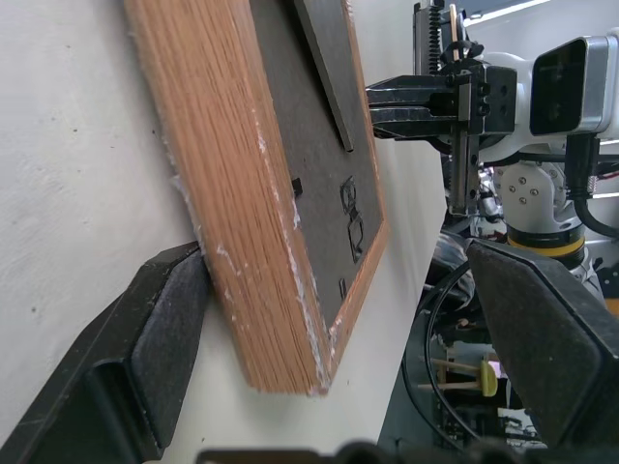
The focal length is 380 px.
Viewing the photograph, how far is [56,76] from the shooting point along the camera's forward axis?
74 mm

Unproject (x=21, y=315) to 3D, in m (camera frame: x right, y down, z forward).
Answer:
(-0.052, 0.015, 0.068)

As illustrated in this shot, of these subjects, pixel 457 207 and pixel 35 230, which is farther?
pixel 457 207

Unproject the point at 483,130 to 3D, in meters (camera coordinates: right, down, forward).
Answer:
(0.091, -0.054, 0.198)

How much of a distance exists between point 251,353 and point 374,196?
10.0cm

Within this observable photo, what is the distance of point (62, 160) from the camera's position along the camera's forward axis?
0.07m

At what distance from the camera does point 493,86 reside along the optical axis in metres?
0.20

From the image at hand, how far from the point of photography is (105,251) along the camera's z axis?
82mm

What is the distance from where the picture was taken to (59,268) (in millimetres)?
74

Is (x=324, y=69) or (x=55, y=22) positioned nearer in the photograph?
(x=55, y=22)

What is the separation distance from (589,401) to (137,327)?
7.6 centimetres

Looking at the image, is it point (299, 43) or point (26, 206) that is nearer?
point (26, 206)

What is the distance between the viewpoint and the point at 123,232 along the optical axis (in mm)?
86

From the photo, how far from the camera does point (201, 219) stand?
86 millimetres

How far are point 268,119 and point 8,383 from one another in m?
0.07

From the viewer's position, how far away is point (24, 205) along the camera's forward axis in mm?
68

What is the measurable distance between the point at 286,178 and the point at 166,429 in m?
0.06

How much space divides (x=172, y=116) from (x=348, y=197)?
0.08 meters

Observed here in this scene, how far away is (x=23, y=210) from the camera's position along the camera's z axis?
0.224ft

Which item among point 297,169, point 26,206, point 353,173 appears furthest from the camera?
point 353,173

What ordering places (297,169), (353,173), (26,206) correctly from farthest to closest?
(353,173), (297,169), (26,206)

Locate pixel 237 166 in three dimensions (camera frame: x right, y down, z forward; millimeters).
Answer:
(-15, -14, 82)

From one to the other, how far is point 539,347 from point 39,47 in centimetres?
11.1
